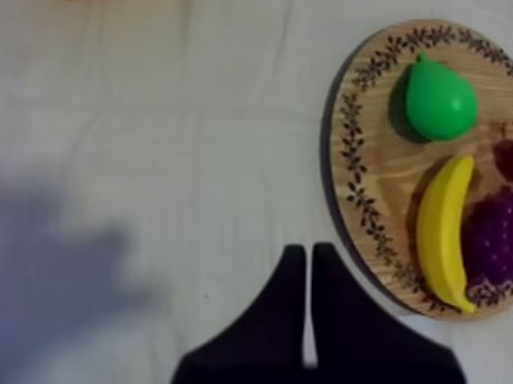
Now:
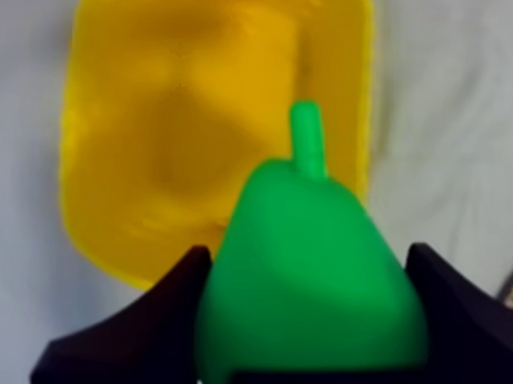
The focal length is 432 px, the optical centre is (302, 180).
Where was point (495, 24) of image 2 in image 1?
out of view
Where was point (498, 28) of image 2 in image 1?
out of view
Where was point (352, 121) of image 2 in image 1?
out of view
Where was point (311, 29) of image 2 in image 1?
out of view
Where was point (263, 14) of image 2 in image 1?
out of view
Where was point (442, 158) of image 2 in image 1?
out of view
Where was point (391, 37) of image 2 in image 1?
out of view
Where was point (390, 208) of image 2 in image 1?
out of view
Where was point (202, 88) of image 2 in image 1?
out of view
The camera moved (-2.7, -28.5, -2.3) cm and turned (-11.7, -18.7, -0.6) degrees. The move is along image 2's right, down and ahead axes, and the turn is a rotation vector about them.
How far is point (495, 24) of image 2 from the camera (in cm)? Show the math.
Same point in image 1: out of view, so can't triangulate
Depth ≈ 35.7 cm
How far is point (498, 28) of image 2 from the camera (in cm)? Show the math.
Same point in image 1: out of view, so can't triangulate
Depth ≈ 35.7 cm
